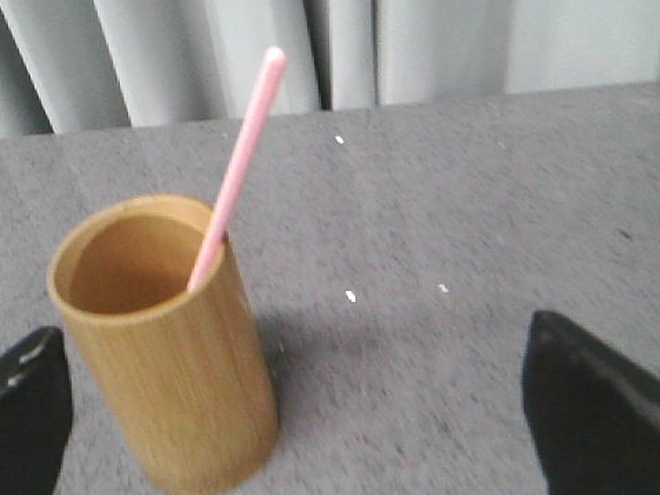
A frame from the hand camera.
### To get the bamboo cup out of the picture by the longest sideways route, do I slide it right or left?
right

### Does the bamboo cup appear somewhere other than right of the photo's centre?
yes

